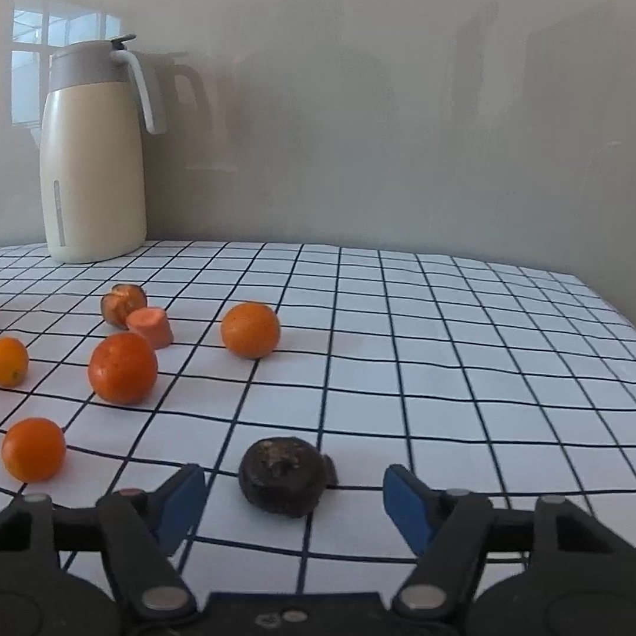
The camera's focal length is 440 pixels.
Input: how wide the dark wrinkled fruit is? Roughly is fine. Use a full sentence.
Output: The true width of the dark wrinkled fruit is 4 cm.
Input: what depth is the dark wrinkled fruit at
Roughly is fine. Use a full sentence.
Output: Along the camera's viewing axis, the dark wrinkled fruit is 18 cm out.
